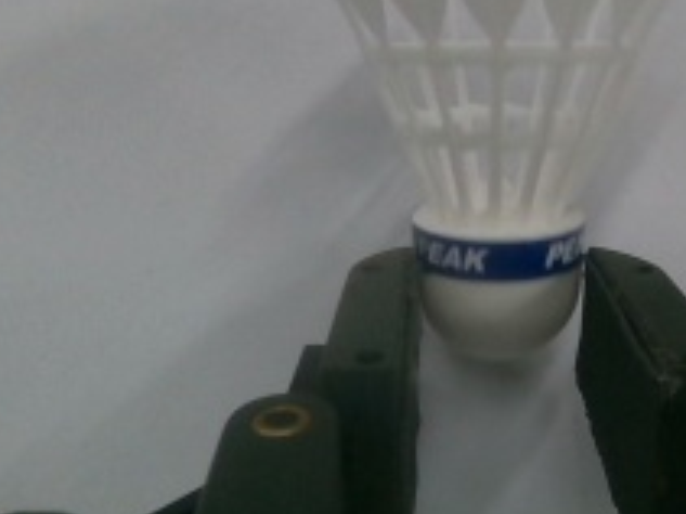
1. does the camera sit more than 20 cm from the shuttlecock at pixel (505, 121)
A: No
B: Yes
A
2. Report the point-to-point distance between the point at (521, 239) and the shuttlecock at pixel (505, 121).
1.5 cm.
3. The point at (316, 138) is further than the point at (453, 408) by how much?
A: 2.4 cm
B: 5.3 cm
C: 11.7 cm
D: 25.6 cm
A
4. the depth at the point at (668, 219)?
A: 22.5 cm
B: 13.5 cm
B
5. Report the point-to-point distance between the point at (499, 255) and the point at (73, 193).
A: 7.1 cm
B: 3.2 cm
A
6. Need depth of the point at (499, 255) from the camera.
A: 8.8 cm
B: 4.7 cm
A
